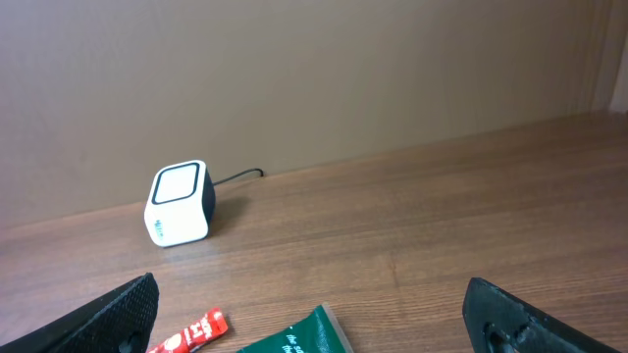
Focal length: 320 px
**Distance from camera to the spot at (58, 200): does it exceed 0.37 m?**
Yes.

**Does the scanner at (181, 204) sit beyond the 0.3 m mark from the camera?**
Yes.

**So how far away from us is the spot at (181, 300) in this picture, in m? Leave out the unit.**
0.370

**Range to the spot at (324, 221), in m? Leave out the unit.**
0.452

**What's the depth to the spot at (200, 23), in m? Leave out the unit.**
0.513

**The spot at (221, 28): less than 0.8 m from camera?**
Yes.

